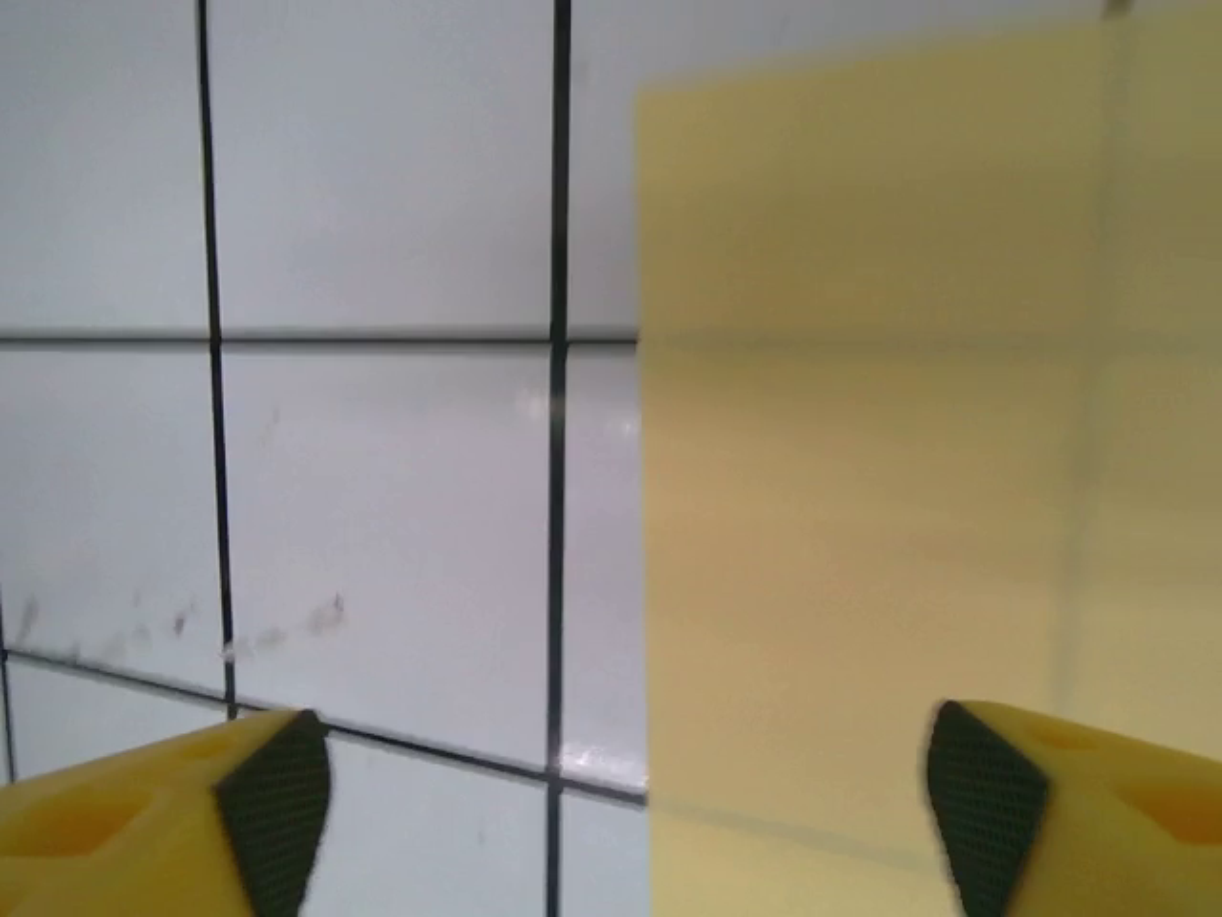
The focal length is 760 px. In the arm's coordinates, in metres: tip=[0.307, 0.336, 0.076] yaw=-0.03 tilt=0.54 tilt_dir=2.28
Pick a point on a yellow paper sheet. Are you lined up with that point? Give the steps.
Yellow paper sheet: pixel (930, 266)
Spot straight below the gripper: (744, 613)
Error right in the picture ≈ 0.034 m
Error up in the picture ≈ 0.066 m
Picture right, in the arm's axes = (cos(yaw), sin(yaw)) = (cos(-0.03), sin(-0.03)) = (1.000, -0.030)
Picture up, in the arm's axes = (-sin(yaw), cos(yaw)) = (0.030, 1.000)
Move = error right · picture right + error up · picture up = 0.034 · (1.000, -0.030) + 0.066 · (0.030, 1.000) = (0.036, 0.065) m
Target = tip + move = (0.307, 0.336) + (0.036, 0.065) = (0.343, 0.401) m
Length of the move = √(0.036² + 0.065²) = 0.074 m
Lined up (within 0.02 m)? 0.074 ≥ 0.02, so no
